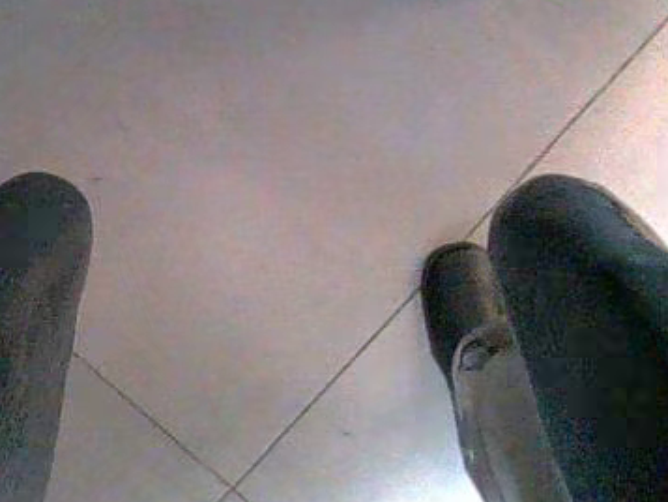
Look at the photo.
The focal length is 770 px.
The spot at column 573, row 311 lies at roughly 3.4 inches from the camera.
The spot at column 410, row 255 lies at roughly 25.0 inches from the camera.
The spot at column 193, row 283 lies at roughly 25.1 inches from the camera.
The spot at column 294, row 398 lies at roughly 25.8 inches from the camera.
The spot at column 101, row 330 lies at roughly 25.4 inches from the camera.
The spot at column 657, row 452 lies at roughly 2.9 inches from the camera.
